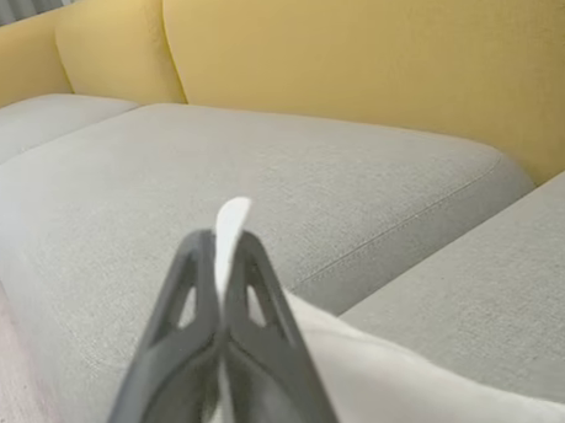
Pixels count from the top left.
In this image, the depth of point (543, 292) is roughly 15 in.
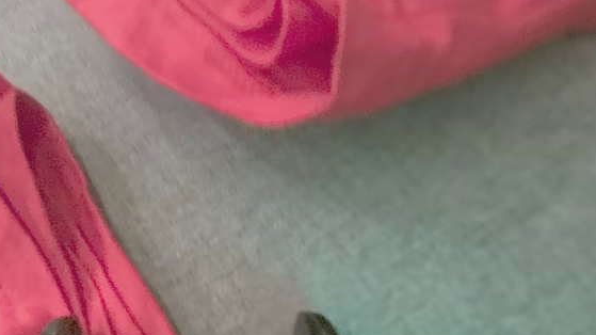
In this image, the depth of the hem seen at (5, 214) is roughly 4 in.
